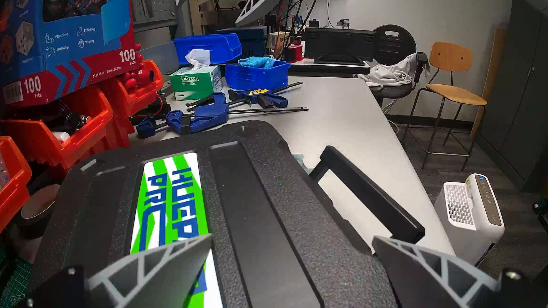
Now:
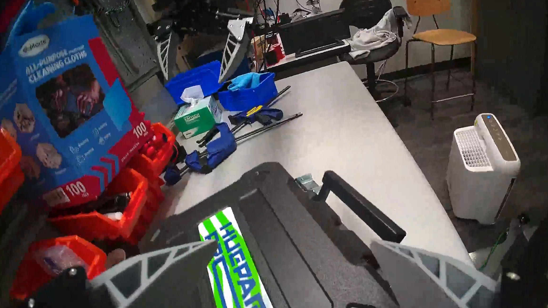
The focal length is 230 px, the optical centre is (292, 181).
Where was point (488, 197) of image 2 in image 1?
[463, 256]
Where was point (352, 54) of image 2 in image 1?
[366, 82]
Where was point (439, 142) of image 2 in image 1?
hidden
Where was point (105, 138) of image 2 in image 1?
[86, 43]
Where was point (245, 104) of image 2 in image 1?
[251, 85]
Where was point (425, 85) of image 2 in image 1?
[424, 136]
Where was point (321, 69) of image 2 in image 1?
[336, 79]
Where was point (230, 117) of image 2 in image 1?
[231, 92]
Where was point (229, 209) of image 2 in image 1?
[194, 155]
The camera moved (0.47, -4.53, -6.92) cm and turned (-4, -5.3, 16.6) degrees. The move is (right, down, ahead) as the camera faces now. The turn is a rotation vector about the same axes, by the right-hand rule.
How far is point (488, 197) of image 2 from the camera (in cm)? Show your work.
Match in image 1: (463, 256)
Lens distortion: too large to triangulate
Depth ≈ 96.5 cm
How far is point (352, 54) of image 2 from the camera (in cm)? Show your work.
Match in image 1: (366, 82)
Lens distortion: too large to triangulate
Depth ≈ 164.7 cm
